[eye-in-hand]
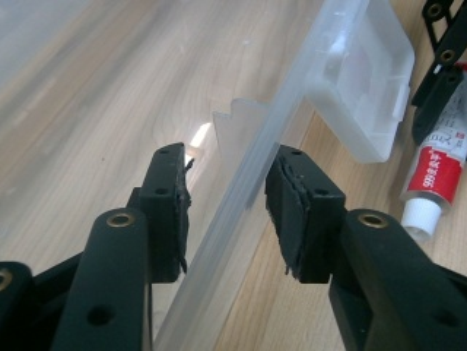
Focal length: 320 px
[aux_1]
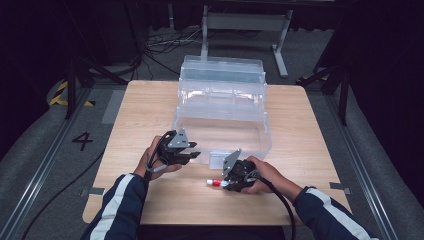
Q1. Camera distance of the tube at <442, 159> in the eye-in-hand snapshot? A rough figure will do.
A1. The tube at <442, 159> in the eye-in-hand snapshot appears at a camera distance of 17 cm.

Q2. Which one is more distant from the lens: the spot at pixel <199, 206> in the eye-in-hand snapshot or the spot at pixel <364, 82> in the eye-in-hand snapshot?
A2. Of the spot at pixel <199, 206> in the eye-in-hand snapshot and the spot at pixel <364, 82> in the eye-in-hand snapshot, the one with the larger depth is the spot at pixel <199, 206> in the eye-in-hand snapshot.

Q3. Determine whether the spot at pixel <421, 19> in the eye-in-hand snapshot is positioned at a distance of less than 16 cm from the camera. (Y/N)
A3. N.

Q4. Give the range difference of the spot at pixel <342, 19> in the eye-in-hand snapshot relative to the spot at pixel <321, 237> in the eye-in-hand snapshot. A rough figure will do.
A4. The spot at pixel <342, 19> in the eye-in-hand snapshot is farther from the camera than the spot at pixel <321, 237> in the eye-in-hand snapshot by 3 cm.

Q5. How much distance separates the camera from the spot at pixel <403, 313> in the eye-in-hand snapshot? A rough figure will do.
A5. Measured from the camera, the spot at pixel <403, 313> in the eye-in-hand snapshot is 5 cm away.

